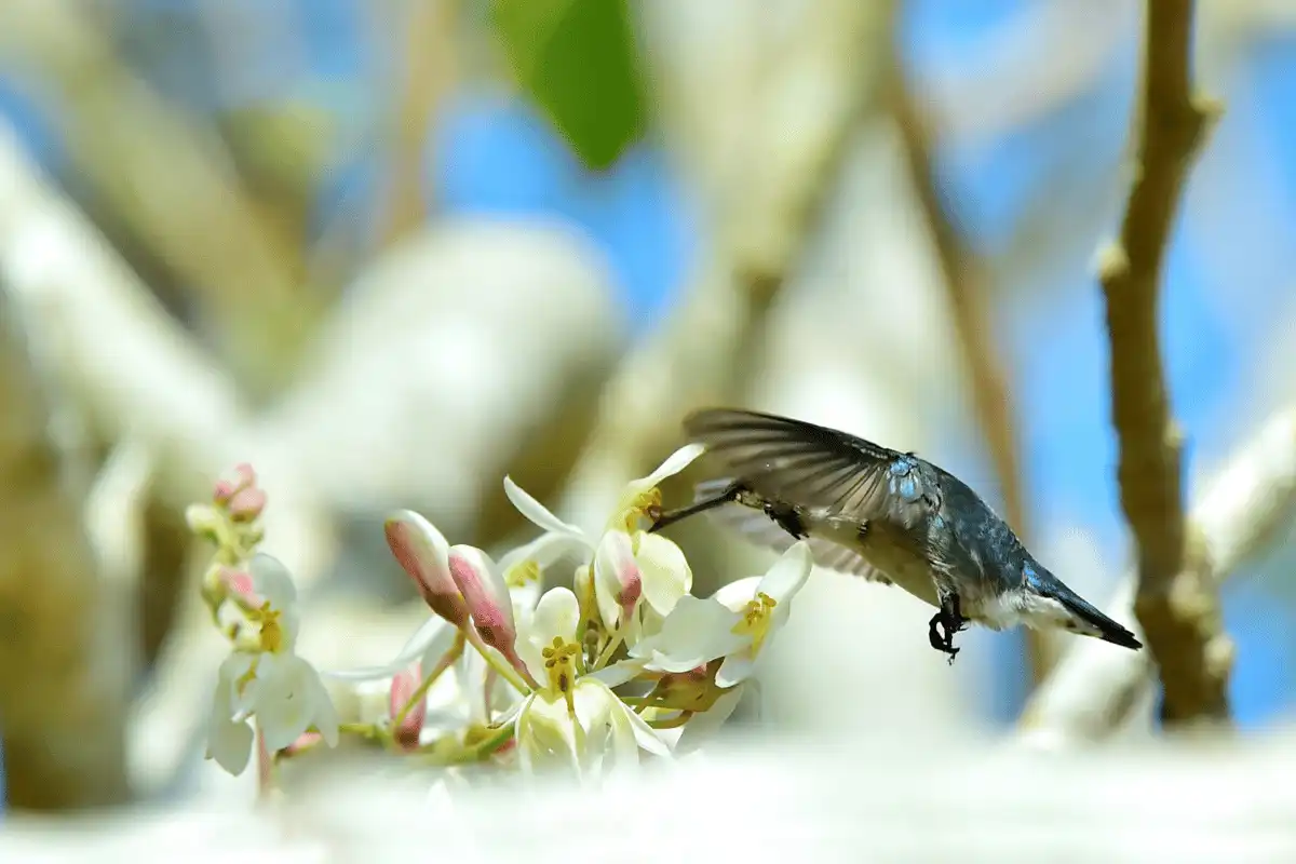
In this image, which is closer: the hummingbird at 882,525 or the flower cluster at 505,643?
(a) the hummingbird
(b) the flower cluster
Answer: b
Which of these two is the bigger thing: the hummingbird at 882,525, the white flower at 267,674?
(a) the white flower
(b) the hummingbird
Answer: b
How far is the white flower at 267,674 from where the picture was taken?
(a) 21 centimetres
(b) 35 centimetres
(c) 12 centimetres
Answer: a
